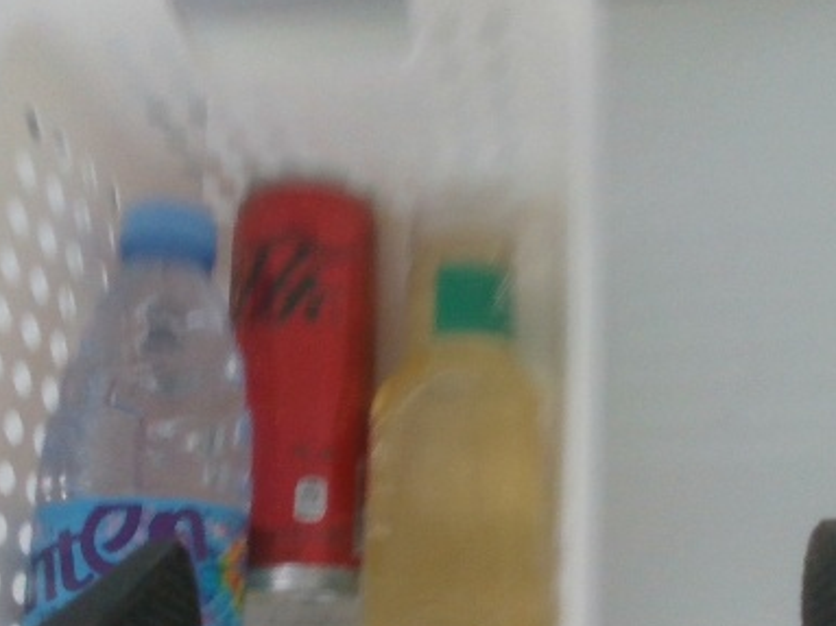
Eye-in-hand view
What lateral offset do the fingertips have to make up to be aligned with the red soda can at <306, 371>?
Left 59 mm

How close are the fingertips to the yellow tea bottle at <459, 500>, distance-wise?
Around 174 mm

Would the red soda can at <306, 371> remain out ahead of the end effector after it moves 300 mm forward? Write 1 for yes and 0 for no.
0

